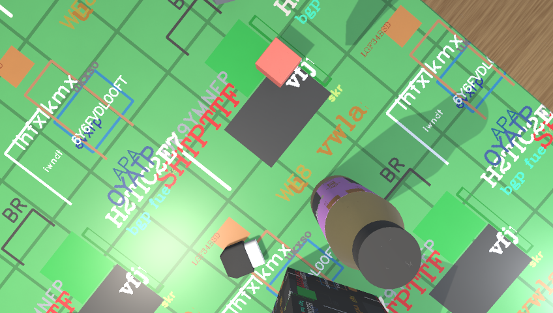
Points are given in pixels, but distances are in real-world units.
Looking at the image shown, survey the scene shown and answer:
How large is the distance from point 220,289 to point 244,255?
1.60 inches

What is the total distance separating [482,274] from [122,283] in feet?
1.015

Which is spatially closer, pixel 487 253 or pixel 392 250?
pixel 392 250

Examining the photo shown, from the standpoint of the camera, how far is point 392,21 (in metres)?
0.307

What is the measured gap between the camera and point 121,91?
30.8 cm

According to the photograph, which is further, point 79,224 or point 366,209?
point 79,224

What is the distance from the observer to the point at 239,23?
0.305m

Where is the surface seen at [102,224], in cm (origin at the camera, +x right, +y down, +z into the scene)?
(-14.6, 5.7, 31.5)

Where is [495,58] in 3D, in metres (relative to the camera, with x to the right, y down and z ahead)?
(0.653, -0.292, 1.112)

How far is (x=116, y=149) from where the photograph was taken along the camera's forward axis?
1.020 ft

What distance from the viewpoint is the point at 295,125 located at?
1.022 ft

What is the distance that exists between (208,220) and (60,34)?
7.63 inches

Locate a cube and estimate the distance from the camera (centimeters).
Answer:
(278, 62), 28.3 centimeters

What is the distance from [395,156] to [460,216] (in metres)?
0.077

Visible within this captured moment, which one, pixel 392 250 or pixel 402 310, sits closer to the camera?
pixel 392 250

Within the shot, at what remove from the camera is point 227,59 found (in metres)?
0.307

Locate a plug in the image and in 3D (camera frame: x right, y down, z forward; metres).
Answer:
[242, 258], at (-0.028, 0.084, 0.308)

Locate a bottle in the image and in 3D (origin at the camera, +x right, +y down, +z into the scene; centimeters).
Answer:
(366, 232), at (4.3, 3.7, 18.0)

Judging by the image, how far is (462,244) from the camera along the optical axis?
1.052 feet

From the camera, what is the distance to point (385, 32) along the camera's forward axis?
30.7 cm
